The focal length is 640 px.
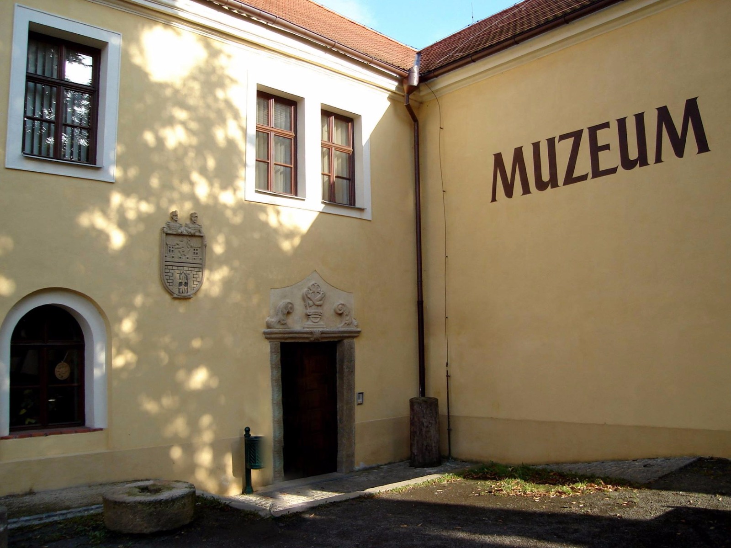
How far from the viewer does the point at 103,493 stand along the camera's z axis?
6836 mm

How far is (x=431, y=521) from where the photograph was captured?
6637 mm

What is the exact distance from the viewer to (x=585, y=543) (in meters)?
5.62

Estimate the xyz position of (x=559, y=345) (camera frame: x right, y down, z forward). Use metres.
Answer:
(2.74, 1.01, 9.06)

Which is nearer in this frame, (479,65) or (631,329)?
(631,329)

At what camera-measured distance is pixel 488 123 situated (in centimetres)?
1029

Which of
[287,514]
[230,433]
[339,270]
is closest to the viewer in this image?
[287,514]

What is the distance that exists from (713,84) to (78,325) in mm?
8124

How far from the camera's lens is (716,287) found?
7660mm

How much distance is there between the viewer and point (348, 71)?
1029cm

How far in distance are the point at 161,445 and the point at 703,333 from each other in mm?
6601

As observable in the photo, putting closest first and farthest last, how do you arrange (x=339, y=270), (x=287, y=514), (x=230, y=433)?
(x=287, y=514)
(x=230, y=433)
(x=339, y=270)

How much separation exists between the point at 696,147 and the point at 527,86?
277 centimetres

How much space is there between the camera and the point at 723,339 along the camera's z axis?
297 inches

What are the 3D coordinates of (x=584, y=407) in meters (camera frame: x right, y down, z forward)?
(2.98, 1.82, 8.73)

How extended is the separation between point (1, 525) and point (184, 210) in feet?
13.8

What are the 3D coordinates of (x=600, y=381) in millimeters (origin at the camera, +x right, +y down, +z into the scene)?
(3144, 1436, 8609)

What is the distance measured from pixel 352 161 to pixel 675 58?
16.0 feet

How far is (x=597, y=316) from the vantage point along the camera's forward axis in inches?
343

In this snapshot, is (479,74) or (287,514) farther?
(479,74)

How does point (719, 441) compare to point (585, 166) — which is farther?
point (585, 166)

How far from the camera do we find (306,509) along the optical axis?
284 inches

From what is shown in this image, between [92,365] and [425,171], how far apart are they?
6.36 m
